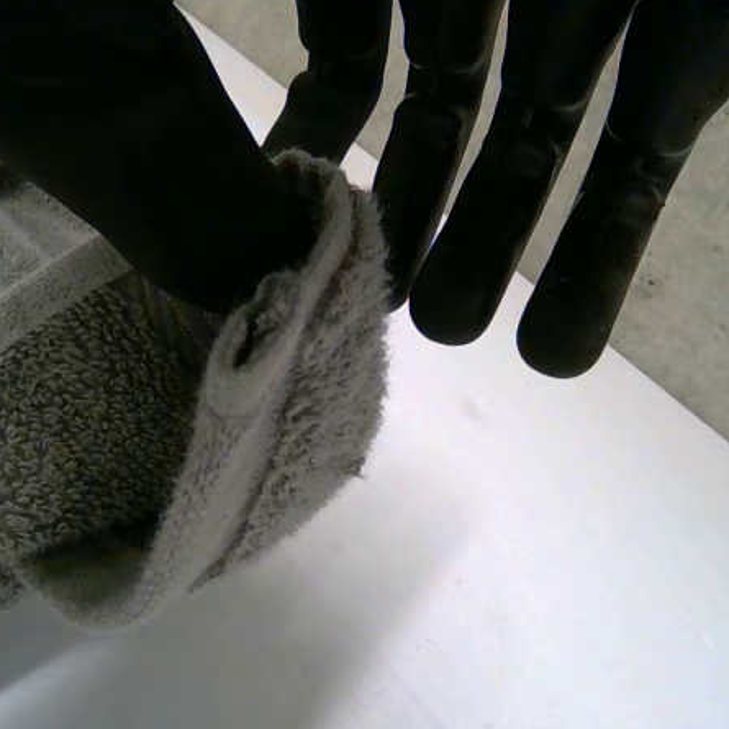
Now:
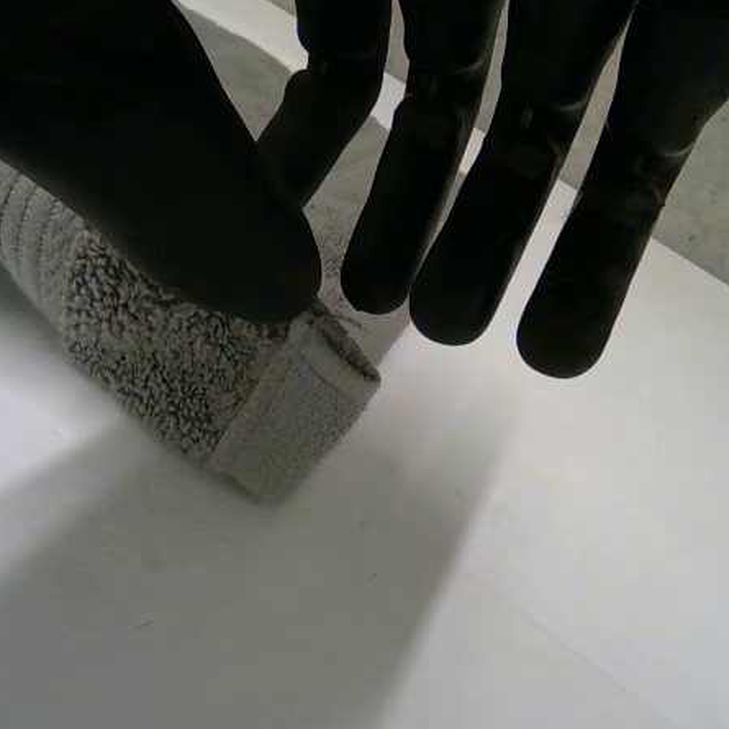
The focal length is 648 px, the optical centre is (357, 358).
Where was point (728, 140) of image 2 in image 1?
out of view
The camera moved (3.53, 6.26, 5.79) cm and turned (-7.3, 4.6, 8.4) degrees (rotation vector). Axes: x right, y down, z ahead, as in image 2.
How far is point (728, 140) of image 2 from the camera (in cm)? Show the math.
Match in image 1: out of view, so can't triangulate
Depth by eye ≈ 57.3 cm
